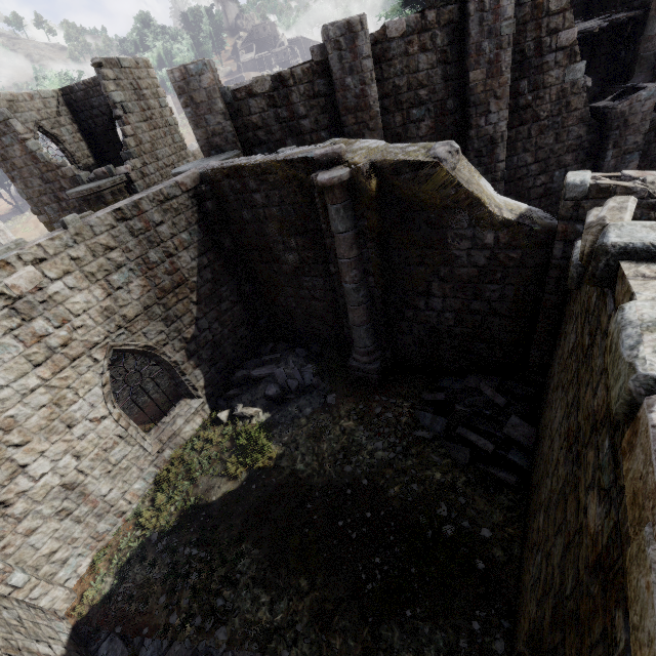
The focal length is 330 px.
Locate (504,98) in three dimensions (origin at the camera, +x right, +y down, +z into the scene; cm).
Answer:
(591, -766, 1097)

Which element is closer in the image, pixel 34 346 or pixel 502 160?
pixel 34 346

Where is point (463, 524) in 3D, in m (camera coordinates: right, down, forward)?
(2.82, 4.08, 6.81)

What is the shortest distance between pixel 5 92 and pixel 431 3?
61.5 ft

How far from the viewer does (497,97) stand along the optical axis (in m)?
10.9

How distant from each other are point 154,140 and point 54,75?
146 feet

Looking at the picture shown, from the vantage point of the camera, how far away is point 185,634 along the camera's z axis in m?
6.62

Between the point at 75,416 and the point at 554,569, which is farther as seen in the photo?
the point at 75,416

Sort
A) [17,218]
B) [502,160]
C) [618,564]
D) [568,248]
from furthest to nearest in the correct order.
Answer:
1. [17,218]
2. [502,160]
3. [568,248]
4. [618,564]

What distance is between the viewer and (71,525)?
25.2 feet

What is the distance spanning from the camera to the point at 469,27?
986cm

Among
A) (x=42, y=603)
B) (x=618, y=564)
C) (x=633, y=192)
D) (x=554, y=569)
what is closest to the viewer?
(x=618, y=564)

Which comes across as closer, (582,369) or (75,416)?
(582,369)

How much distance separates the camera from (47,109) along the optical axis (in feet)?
55.7

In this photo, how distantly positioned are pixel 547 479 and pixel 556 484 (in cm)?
77

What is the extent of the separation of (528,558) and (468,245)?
220 inches

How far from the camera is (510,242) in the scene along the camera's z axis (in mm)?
6539

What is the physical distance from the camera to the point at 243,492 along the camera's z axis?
28.1 feet

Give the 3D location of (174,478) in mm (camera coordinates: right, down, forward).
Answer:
(-4365, 4278, 9344)

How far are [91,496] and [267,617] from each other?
507 cm

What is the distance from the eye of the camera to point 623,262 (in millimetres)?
2480

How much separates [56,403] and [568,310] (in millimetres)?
10316

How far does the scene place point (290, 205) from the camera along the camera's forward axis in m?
8.45
